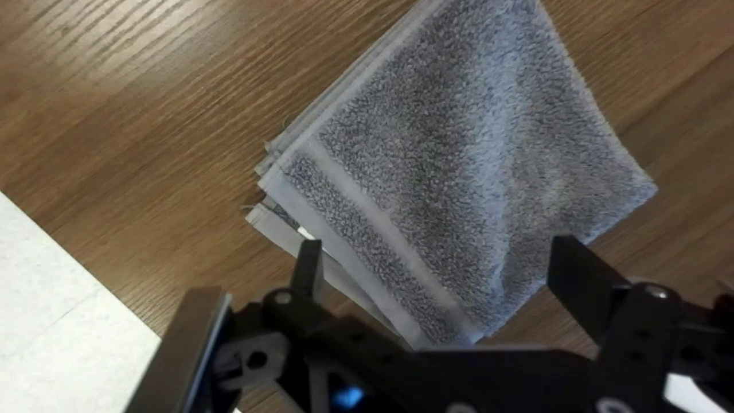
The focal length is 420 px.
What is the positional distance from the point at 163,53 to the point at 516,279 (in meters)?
0.231

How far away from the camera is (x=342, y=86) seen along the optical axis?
0.217m

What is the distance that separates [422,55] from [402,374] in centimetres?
17.1

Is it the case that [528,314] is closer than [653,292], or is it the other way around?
[653,292]

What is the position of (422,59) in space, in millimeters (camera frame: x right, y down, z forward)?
(27, -75, 210)

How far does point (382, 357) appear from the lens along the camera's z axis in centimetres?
8.4

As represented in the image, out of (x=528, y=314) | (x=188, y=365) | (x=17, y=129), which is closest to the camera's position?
(x=188, y=365)

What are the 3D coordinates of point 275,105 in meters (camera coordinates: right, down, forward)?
(-0.049, -0.054, 0.220)

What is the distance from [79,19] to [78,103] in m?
0.040

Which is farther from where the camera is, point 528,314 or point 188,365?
point 528,314

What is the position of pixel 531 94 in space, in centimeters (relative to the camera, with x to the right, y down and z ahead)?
(8.6, -6.0, 22.3)

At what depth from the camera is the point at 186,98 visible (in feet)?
0.705

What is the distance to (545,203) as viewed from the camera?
0.795 feet

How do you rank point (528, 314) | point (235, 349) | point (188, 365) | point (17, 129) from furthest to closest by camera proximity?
point (528, 314) > point (17, 129) > point (235, 349) > point (188, 365)

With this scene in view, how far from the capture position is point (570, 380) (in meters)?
0.086

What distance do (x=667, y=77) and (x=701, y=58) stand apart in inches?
0.82

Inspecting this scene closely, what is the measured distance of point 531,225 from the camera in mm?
245

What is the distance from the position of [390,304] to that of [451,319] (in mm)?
39

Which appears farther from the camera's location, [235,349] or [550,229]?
[550,229]

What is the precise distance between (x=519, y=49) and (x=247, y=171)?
155mm

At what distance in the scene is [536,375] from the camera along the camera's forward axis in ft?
0.287

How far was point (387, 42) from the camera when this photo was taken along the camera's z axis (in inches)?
8.33

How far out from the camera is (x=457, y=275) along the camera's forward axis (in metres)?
0.248
